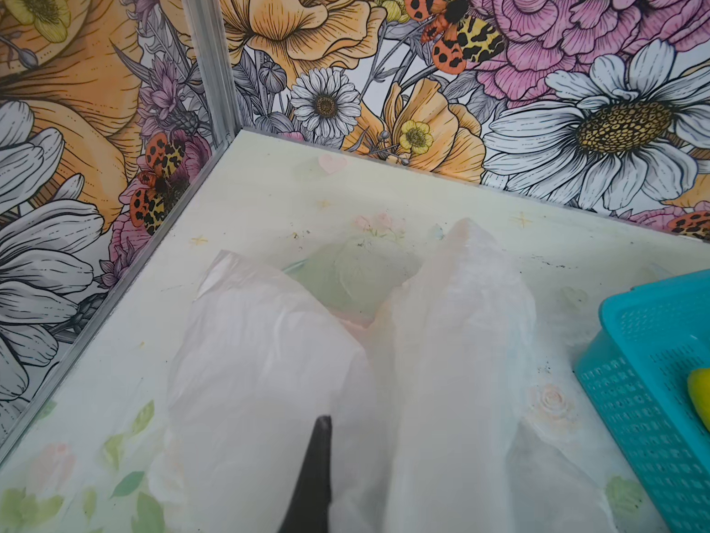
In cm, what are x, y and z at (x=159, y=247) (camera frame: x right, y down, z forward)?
(-27.7, -2.6, 41.6)

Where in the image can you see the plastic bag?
(267, 356)

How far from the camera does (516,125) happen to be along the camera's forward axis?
0.498 meters

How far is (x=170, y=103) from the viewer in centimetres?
44.2

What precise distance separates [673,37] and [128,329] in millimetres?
724

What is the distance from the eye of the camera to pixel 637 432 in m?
0.324

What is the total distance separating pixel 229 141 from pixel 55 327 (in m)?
0.409

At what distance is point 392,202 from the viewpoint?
20.40 inches

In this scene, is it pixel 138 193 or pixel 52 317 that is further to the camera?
pixel 138 193

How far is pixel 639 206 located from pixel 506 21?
38.8 cm

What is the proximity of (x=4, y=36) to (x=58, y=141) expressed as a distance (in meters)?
0.088

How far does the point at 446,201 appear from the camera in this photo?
53.5 cm

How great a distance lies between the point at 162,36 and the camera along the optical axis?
1.293 feet

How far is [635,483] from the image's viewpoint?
34.3 cm

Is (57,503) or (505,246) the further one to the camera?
(505,246)

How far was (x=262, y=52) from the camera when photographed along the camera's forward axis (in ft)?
1.607

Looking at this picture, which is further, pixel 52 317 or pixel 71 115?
pixel 52 317

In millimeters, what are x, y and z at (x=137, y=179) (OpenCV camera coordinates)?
(-310, -115, 415)
